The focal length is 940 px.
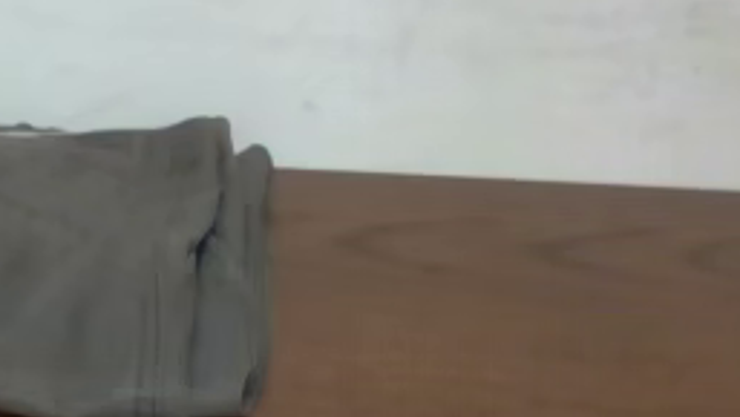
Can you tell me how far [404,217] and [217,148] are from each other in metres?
0.118

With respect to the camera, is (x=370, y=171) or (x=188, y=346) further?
(x=370, y=171)

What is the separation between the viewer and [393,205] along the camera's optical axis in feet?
1.886

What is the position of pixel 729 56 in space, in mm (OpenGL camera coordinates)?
(223, 93, -602)

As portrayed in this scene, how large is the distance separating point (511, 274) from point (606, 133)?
15.5cm

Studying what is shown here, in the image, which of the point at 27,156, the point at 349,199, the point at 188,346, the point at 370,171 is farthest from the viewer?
the point at 370,171

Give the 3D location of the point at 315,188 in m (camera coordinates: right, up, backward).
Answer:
(-0.035, 0.011, -0.586)

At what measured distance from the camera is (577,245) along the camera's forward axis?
55.0 cm

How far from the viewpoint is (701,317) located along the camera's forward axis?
19.18 inches

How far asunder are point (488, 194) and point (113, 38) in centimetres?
24.7

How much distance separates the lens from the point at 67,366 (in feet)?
1.203

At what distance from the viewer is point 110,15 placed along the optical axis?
0.556 m

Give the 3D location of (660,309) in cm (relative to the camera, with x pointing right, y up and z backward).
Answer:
(15.2, -5.3, -49.2)

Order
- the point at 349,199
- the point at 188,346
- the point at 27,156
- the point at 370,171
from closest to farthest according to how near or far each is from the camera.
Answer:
the point at 188,346, the point at 27,156, the point at 349,199, the point at 370,171

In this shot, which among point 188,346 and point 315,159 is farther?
point 315,159

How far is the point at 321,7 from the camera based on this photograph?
22.31 inches

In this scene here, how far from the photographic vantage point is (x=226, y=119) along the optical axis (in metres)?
0.554

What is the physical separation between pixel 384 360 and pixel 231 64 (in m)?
0.235

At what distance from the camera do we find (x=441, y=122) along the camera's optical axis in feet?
1.976

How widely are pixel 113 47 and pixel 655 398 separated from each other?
1.196 feet

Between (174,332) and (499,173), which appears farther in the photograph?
(499,173)

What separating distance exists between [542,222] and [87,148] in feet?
0.887

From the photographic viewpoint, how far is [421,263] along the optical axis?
0.513m
